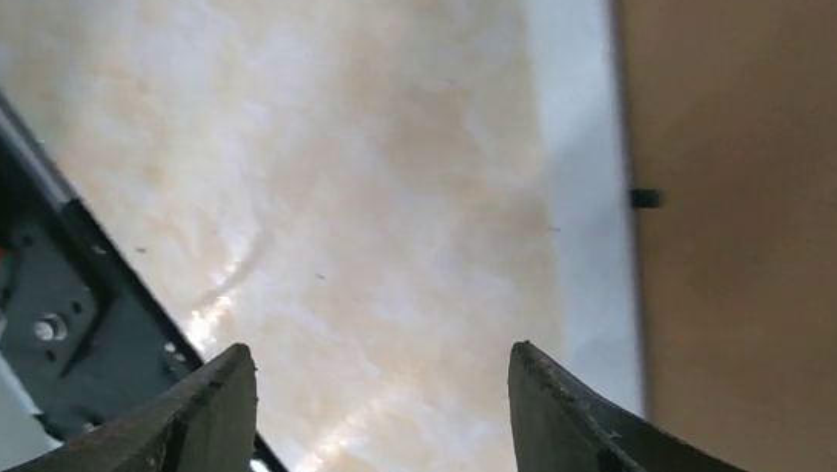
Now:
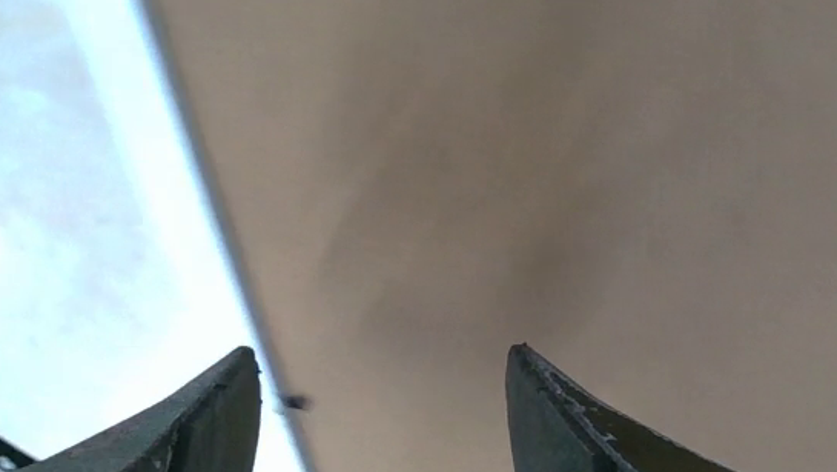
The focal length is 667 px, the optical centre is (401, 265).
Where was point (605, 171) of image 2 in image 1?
out of view
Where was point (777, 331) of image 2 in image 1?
out of view
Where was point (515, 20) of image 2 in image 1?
out of view
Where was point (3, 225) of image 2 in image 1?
[425, 382]
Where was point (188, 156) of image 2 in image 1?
[645, 381]
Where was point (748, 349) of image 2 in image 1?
out of view
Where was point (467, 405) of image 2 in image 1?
out of view
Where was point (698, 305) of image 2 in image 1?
out of view
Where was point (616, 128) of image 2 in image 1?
out of view
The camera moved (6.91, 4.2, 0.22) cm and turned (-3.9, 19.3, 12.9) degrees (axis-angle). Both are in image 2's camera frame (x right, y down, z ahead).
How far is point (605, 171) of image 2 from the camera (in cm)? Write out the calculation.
Match in image 1: out of view, so can't triangulate
Estimated depth ≈ 17.8 cm
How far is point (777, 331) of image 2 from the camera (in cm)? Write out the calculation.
Match in image 1: out of view, so can't triangulate
Estimated depth ≈ 18.9 cm
